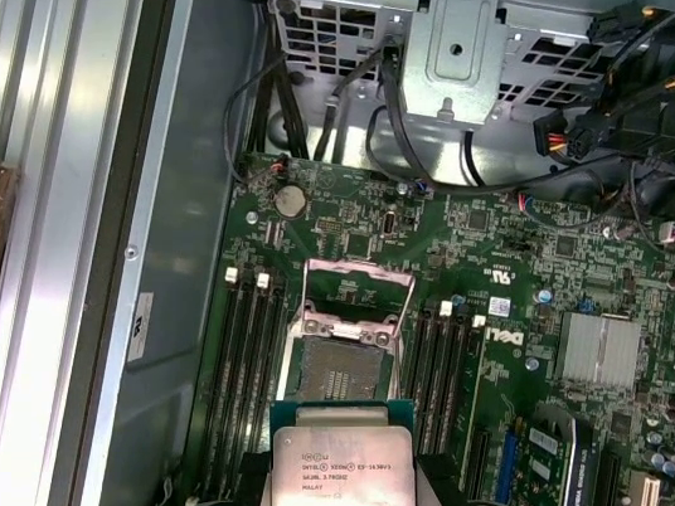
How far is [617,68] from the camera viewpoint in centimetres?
26.2

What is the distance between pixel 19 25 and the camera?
1.155ft

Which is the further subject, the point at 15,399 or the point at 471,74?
the point at 15,399

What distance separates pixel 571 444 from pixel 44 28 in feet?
1.41

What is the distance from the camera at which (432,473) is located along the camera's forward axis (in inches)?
5.20

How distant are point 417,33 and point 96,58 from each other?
9.24 inches

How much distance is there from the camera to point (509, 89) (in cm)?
32.8

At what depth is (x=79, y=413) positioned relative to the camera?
0.17 metres

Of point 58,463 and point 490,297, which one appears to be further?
point 490,297

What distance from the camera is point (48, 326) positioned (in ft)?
1.11

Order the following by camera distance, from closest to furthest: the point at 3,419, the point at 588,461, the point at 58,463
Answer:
the point at 58,463 < the point at 588,461 < the point at 3,419

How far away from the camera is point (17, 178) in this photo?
0.34m

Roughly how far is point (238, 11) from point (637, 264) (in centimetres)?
29.1

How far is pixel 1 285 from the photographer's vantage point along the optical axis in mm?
337

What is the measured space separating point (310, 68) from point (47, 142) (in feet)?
0.64

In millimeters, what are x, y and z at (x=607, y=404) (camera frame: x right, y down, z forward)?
(173, 97, 320)

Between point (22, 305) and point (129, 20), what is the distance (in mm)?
217

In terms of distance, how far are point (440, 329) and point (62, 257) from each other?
10.47 inches

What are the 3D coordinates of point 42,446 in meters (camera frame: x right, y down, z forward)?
(-0.210, 0.137, 0.335)

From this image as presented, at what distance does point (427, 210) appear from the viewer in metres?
0.33

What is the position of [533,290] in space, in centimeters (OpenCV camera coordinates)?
(12.7, 2.4, 32.7)

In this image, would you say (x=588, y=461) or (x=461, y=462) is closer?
(x=588, y=461)

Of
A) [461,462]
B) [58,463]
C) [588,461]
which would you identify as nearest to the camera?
[58,463]
